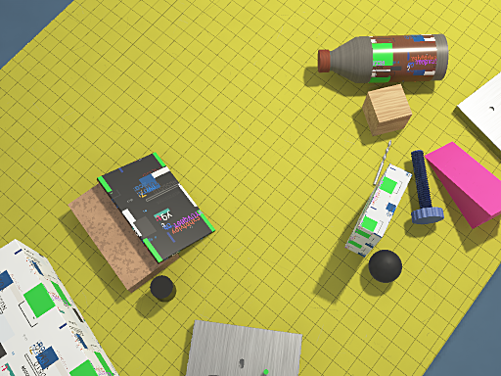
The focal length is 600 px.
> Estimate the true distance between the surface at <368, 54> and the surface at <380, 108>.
71 mm
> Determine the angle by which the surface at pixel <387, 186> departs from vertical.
89 deg
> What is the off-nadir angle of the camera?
18 deg
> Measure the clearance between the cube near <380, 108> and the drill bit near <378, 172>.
12 mm
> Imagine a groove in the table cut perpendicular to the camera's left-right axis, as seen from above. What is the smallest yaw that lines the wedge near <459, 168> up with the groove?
27 deg
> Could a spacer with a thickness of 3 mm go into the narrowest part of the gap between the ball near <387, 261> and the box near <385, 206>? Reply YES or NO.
YES
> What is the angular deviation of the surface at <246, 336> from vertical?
90 deg
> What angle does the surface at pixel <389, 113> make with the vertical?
89 deg
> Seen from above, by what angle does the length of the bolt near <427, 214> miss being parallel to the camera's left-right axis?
86 deg
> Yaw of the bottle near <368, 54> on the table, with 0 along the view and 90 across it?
89 deg
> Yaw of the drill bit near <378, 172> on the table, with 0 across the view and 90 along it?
67 deg
